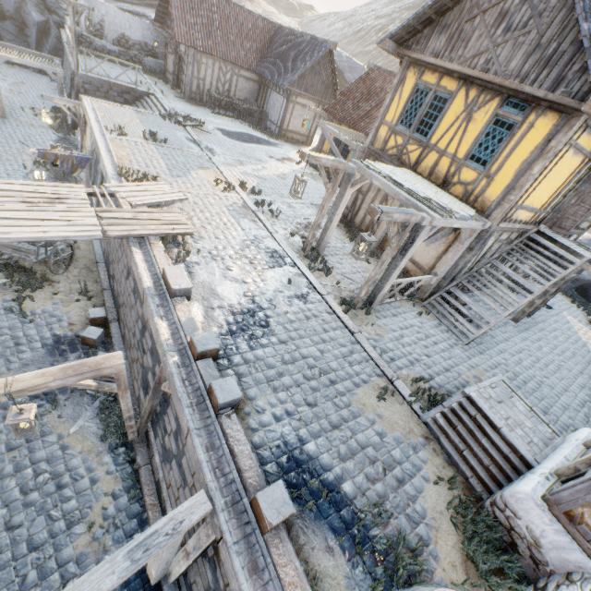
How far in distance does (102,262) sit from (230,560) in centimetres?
1005

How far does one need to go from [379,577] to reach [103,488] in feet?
18.3

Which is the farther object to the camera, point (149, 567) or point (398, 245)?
point (398, 245)

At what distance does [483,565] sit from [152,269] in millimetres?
7800

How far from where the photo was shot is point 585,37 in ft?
19.8

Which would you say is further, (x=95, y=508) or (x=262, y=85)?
(x=262, y=85)

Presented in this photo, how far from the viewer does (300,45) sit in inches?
770

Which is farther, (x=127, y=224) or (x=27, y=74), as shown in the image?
(x=27, y=74)

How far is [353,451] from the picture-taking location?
5062mm

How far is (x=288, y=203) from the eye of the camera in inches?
492

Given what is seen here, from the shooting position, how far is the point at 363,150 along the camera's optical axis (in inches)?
468

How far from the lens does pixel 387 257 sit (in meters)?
7.18

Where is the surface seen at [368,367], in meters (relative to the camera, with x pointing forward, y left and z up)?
(6.71, -1.67, -1.65)

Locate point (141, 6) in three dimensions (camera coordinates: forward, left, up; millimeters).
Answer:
(29516, 15357, 28916)

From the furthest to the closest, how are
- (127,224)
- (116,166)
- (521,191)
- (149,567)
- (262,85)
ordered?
1. (262,85)
2. (116,166)
3. (521,191)
4. (127,224)
5. (149,567)

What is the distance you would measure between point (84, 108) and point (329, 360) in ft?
50.9

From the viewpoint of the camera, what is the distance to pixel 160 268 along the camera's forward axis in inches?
259

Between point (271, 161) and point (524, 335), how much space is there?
46.7 ft

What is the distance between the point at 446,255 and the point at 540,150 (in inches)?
131

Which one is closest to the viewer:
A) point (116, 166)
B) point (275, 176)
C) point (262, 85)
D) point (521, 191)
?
point (521, 191)

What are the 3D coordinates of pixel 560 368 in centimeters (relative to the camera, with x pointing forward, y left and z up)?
(977, -875, -243)

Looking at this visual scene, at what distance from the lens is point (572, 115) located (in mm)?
6996

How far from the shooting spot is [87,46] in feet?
67.8
